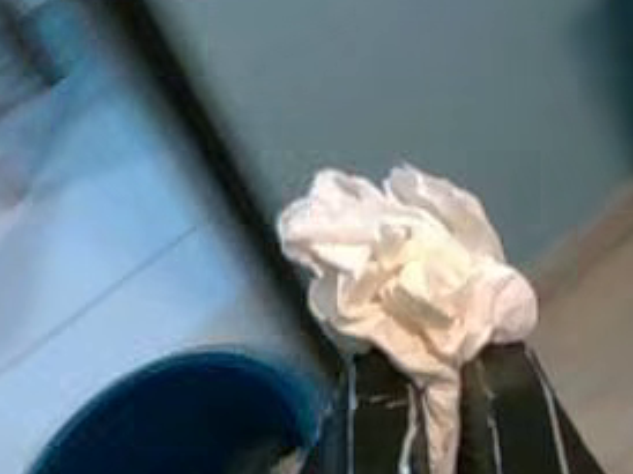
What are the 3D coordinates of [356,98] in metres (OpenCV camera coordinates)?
(0.036, -0.121, 0.820)

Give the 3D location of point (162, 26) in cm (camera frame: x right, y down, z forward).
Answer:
(-11.3, -15.6, 70.0)

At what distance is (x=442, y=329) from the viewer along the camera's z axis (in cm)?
9.1

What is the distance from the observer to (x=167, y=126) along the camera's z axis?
80.6 cm

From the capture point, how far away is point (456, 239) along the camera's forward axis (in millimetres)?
101

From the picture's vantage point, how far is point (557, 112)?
0.953m

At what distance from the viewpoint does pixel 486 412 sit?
0.277 feet

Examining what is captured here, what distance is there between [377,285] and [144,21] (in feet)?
2.095

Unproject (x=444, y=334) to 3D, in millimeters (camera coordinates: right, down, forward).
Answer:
(12, 9, 91)

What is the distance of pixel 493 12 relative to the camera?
0.849m

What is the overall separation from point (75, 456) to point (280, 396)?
0.187 meters

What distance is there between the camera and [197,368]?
0.863m

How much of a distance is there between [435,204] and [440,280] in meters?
0.013

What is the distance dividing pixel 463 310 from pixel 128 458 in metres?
0.838

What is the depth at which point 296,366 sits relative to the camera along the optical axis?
1.083 meters

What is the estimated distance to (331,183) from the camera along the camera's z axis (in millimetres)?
110
